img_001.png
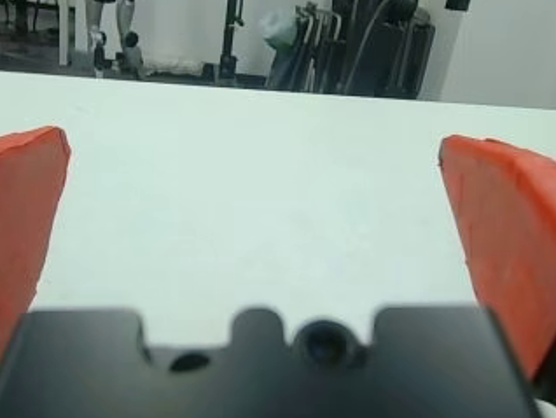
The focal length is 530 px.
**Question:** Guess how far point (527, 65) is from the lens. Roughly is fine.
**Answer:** 111 inches

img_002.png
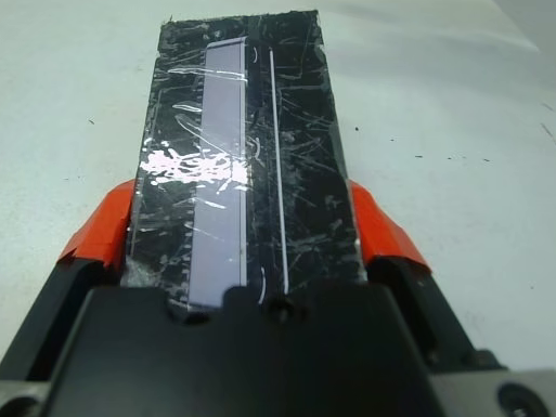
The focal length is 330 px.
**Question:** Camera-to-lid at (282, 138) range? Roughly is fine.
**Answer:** 4 inches

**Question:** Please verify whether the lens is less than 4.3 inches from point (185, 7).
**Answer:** no

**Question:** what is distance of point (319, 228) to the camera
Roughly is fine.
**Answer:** 4 inches

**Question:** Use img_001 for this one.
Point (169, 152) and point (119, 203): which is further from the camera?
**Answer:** point (169, 152)

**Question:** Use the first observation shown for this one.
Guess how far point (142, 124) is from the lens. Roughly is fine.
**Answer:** 18 inches

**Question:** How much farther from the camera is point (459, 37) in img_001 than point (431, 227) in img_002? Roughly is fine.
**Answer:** 104 inches

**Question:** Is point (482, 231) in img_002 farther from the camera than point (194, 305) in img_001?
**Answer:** no

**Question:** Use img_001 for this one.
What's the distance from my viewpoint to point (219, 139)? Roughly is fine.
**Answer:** 18 inches

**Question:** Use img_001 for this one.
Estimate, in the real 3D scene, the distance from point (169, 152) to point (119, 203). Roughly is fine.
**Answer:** 4 inches

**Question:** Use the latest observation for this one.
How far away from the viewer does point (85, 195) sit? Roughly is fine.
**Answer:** 4 inches

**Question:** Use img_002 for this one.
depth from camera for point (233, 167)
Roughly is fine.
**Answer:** 4 inches

